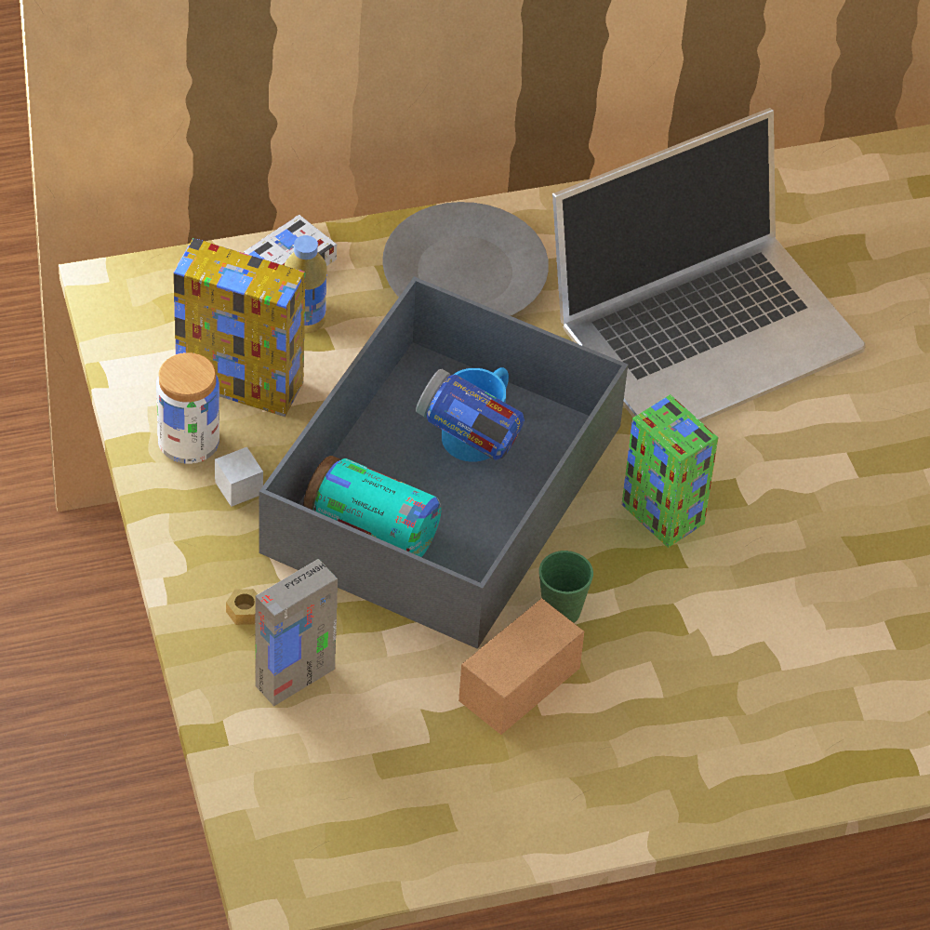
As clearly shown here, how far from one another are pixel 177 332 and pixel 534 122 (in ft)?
2.178

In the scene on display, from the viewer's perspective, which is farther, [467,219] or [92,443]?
[92,443]

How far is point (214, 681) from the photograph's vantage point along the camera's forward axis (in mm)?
4178

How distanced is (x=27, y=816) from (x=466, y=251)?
984 millimetres

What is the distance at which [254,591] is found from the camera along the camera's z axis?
4240 mm

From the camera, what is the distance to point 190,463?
4.388 meters

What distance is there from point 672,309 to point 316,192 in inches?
21.11

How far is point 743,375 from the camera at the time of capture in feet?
14.790

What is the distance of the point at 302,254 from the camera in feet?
14.559

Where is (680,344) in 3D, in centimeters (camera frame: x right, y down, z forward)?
(27.7, -15.5, 453.5)

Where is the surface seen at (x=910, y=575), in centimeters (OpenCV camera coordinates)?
(54.8, 13.6, 432.9)

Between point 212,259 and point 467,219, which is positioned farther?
point 467,219

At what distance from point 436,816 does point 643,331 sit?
79.4cm

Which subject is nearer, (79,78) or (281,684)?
(281,684)

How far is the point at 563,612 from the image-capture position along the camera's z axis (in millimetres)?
4226

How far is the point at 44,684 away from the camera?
4.948 meters

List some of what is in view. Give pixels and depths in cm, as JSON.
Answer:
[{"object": "jar", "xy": [471, 414], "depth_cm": 426.9}, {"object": "plate", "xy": [469, 255], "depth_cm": 463.0}]

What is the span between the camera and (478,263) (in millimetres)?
4621
